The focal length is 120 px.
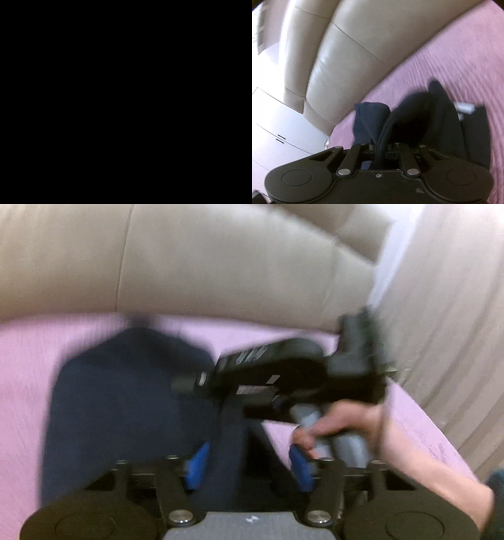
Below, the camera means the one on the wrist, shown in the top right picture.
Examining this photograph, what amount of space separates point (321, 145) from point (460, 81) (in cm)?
162.8

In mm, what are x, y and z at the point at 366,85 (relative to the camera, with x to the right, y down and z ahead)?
(-54, -94, 467)

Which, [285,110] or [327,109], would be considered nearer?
[327,109]

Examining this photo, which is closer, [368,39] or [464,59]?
[464,59]

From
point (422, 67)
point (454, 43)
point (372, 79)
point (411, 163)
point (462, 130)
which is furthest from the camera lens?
point (372, 79)

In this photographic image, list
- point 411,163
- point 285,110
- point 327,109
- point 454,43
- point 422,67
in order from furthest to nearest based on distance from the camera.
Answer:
point 285,110
point 327,109
point 422,67
point 454,43
point 411,163

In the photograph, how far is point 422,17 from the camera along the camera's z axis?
0.231m

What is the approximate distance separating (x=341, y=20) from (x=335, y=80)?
0.859 feet

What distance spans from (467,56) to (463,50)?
0.094ft

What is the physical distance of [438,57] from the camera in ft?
0.884

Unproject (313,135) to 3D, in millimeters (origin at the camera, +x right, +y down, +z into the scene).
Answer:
(-901, 359, 1377)

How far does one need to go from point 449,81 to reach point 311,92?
67.6 cm

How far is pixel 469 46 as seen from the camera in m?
0.184

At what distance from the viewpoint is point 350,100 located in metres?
0.556

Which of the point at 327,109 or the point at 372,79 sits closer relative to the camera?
the point at 372,79

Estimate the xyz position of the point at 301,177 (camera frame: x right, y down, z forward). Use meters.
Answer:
(-0.041, 0.036, 0.043)

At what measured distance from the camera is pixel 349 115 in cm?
66.4

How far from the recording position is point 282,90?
26.70 inches

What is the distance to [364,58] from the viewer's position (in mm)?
375

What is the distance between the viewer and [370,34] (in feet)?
1.011

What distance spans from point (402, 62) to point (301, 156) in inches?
61.97

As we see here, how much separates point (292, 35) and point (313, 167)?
60.7 cm

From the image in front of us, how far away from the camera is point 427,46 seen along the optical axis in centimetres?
32.6
